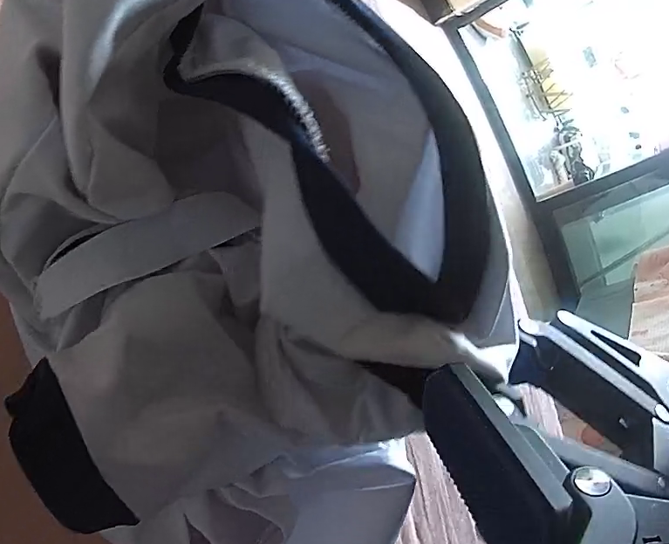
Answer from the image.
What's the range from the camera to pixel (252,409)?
about 13.0 cm

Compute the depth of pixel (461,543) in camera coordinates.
about 36.2 cm

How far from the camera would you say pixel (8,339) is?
about 18.3 cm

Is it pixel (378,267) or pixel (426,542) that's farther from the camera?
pixel (426,542)

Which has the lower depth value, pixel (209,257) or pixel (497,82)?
pixel (209,257)

